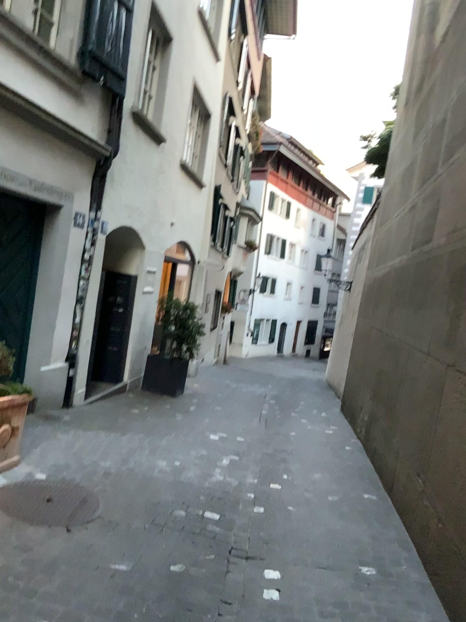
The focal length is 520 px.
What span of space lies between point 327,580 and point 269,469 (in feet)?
6.63

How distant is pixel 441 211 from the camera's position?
4574 millimetres

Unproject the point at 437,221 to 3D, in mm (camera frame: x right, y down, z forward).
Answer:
(1843, -747, 4688)

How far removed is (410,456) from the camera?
407cm

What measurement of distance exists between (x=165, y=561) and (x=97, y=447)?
202 centimetres

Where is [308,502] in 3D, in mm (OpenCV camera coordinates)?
(612, 1597, 4188)

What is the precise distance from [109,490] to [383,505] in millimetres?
2247

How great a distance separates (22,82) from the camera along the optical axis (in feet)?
14.2

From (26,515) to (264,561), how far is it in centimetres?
146

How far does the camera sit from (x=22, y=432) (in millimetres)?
4750

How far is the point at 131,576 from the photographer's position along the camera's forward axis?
2674 mm

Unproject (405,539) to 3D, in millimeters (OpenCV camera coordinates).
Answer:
(1229, 1667, 3695)

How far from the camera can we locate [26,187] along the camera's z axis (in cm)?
475

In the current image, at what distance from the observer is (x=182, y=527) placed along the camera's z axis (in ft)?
11.1

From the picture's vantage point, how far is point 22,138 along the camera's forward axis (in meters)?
4.66

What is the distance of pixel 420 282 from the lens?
193 inches
